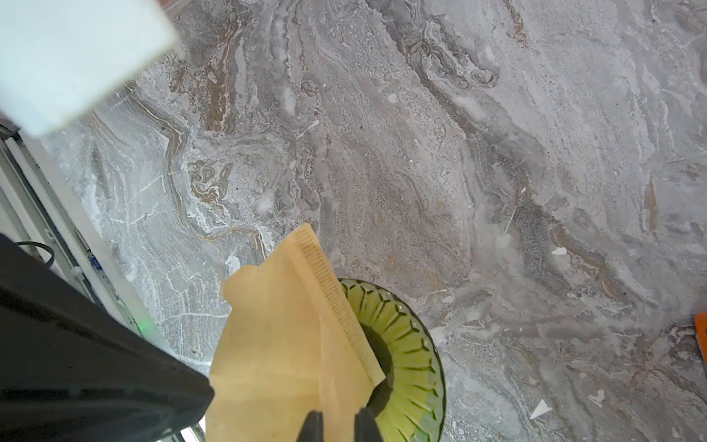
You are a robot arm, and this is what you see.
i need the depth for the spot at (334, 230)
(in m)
0.326m.
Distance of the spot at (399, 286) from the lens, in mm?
309mm.
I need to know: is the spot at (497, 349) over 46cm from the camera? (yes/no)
No.
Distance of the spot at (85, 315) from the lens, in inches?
3.4in.
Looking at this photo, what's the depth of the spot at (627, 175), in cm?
33.3cm.
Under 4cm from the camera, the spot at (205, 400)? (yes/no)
No.
